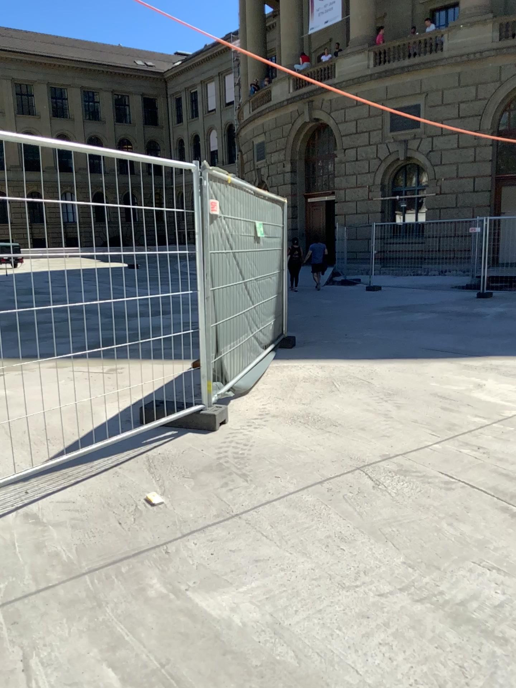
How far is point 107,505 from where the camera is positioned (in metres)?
3.15

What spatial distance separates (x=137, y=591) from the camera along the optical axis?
94.1 inches

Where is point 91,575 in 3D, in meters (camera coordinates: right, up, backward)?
(-0.74, -1.02, -2.51)

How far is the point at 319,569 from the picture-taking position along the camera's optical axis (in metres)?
2.52

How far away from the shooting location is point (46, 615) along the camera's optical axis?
225 cm

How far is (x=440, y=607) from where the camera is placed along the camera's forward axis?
2.25 meters

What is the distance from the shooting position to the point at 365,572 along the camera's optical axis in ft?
8.16

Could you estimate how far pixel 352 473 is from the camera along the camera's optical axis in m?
3.52

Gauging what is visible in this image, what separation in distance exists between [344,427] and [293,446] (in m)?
0.57

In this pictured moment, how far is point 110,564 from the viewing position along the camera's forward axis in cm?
259

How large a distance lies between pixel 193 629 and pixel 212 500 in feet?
3.51

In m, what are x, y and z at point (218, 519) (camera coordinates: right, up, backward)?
(-0.22, -0.93, -2.99)

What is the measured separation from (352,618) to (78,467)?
2.16m

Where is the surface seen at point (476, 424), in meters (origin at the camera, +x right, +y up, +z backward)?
(1.67, -0.64, -4.40)

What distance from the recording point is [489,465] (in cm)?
364

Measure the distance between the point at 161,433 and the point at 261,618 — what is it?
2199 millimetres

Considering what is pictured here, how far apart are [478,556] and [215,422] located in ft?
7.73
